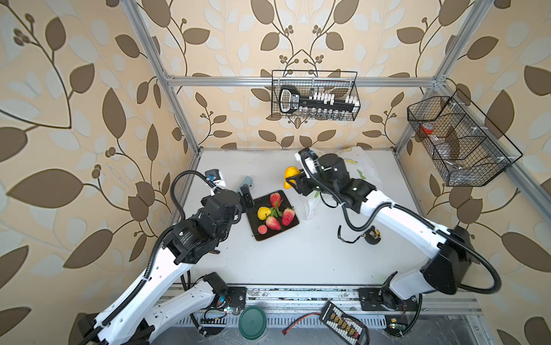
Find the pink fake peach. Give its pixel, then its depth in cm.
(263, 229), 88.6 cm
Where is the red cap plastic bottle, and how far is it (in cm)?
(441, 147), 71.6 cm
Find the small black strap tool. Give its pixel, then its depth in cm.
(372, 236), 86.9 cm
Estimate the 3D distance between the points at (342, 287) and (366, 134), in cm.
78.4
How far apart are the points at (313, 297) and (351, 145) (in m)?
0.829
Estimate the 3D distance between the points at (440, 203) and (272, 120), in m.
0.877
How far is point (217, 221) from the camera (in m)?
0.462
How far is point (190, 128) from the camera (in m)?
1.158
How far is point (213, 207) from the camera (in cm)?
45.5
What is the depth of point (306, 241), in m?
0.895
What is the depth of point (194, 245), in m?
0.422
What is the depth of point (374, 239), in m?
0.868
